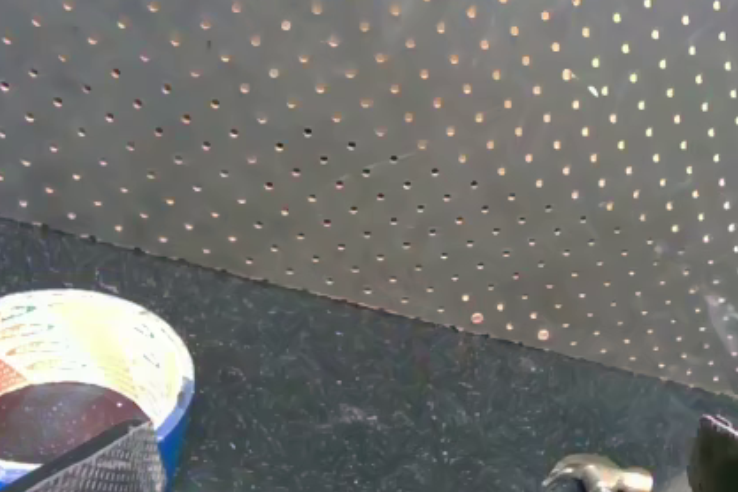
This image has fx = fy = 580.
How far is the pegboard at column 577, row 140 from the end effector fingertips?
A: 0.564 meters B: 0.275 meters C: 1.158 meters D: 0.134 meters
B
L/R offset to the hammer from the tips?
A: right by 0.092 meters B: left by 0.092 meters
A
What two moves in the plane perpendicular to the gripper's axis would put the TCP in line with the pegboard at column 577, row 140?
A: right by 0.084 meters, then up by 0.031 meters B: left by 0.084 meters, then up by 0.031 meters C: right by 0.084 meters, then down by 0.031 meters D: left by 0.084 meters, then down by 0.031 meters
C
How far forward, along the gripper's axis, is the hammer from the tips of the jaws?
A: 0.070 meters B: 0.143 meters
B
